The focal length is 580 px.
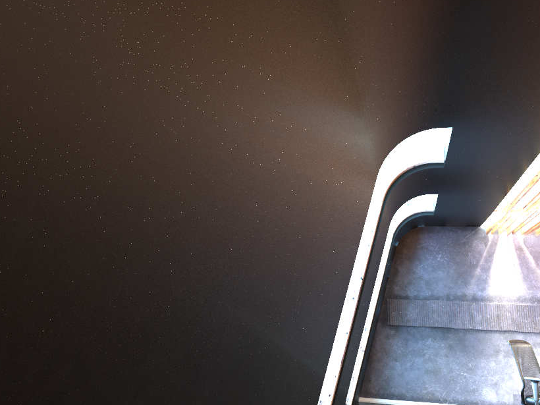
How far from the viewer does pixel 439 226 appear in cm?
1101

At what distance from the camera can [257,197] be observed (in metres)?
1.88

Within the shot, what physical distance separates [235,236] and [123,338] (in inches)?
22.9

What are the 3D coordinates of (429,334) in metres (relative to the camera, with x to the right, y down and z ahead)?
(2.82, 2.31, 10.74)

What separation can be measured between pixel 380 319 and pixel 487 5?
8670mm

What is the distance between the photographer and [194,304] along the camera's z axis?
1.60 meters

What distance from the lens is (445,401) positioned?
10515mm

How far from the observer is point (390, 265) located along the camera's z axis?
422 inches

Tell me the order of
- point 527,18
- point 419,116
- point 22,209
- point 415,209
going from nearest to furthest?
point 22,209
point 527,18
point 419,116
point 415,209

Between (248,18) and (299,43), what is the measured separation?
497mm

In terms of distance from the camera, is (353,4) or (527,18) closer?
(353,4)

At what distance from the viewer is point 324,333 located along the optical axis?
4.25 m

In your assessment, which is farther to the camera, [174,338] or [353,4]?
[353,4]

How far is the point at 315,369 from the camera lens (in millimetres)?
4244

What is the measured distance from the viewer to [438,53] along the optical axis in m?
3.51

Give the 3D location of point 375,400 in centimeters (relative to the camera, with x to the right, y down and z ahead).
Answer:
(185, 339, 1077)

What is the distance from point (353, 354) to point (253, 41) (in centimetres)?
613

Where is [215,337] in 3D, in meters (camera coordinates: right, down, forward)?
(-0.17, 0.40, 1.85)

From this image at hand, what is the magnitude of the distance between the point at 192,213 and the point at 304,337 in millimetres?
2194

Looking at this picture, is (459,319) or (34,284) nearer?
(34,284)

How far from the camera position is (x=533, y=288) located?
1048 cm

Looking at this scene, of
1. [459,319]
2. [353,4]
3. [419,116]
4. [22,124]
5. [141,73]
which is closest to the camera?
[22,124]

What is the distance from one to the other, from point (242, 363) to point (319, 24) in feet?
4.19
